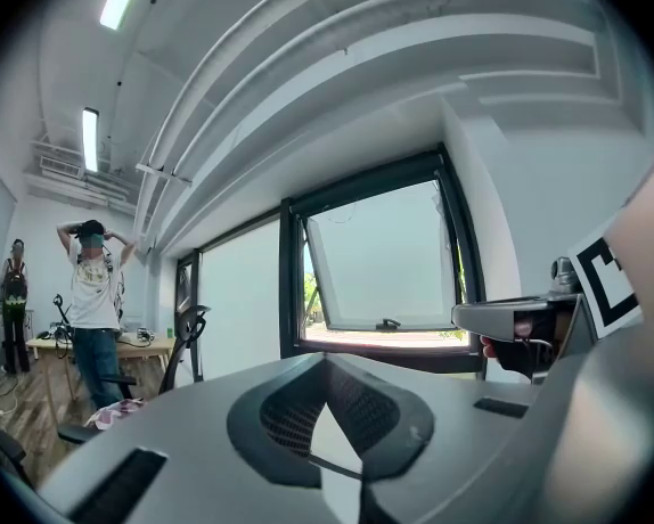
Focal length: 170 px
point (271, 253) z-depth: 49.1 inches
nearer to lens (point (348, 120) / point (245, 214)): point (348, 120)
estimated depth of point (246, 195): 38.9 inches
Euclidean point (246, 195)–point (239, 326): 43.7 inches
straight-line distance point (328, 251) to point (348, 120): 28.6 inches
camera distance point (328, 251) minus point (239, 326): -11.7 inches
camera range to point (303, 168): 31.7 inches
